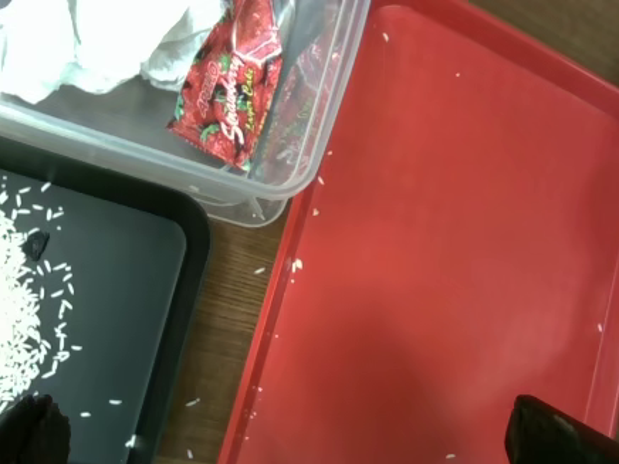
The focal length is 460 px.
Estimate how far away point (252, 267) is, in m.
0.290
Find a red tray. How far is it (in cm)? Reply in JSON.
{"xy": [467, 236], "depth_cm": 33.5}
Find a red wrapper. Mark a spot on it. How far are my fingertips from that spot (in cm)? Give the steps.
Where the fingertips would meet: pixel (284, 420), depth: about 9.5 cm
Red wrapper: pixel (234, 73), depth: about 27.3 cm
Forward = object depth - fingertip depth = 27.3 - 9.5 = 17.8 cm
Right of the fingertips: about -3.1 cm
Down from the fingertips: about -14.3 cm
Straight-line distance = sqrt(forward^2 + right^2 + down^2) = sqrt(17.8^2 + (-3.1)^2 + (-14.3)^2) = 23.0 cm
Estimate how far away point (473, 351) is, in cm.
33.4
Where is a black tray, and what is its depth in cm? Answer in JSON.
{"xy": [134, 239], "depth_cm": 26.7}
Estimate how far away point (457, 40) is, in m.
0.339
